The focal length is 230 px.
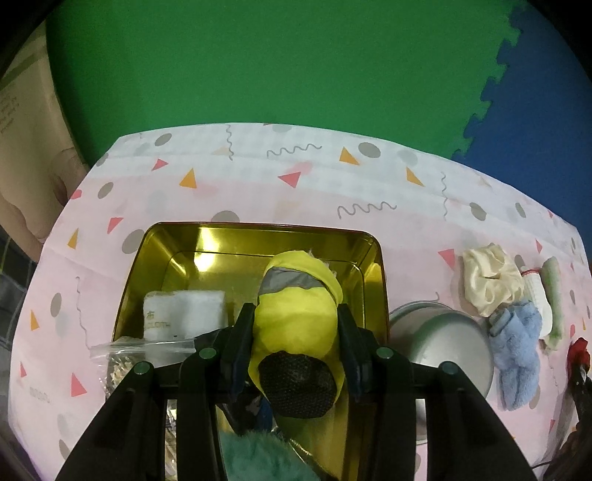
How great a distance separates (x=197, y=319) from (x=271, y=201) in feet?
0.439

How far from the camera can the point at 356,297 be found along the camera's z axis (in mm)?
171

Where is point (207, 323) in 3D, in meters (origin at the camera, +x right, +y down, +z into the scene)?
(-0.058, 0.048, 0.138)

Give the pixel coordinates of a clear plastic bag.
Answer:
[141,350]

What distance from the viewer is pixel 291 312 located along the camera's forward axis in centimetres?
9.8

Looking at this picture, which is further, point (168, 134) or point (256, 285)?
point (168, 134)

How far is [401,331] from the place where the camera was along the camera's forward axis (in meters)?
0.144

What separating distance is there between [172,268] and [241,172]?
0.131m

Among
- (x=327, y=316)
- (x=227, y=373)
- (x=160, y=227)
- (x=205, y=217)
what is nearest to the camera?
(x=227, y=373)

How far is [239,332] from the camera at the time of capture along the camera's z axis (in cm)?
8.9

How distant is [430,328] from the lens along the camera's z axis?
0.127 m

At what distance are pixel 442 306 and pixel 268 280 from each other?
0.160m

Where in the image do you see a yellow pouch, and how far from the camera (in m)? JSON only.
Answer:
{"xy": [296, 315], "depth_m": 0.097}

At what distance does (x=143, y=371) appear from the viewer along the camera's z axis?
0.061 m

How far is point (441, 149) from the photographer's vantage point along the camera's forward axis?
0.279m

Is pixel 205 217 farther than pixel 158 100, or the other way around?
pixel 158 100

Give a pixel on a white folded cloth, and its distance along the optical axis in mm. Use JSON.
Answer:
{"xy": [185, 315], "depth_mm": 137}

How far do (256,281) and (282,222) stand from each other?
63 mm

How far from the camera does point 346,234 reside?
0.153 meters

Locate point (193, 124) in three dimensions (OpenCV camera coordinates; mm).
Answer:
(-166, -208, 307)

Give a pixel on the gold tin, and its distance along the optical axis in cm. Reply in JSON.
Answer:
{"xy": [370, 266], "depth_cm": 15.2}
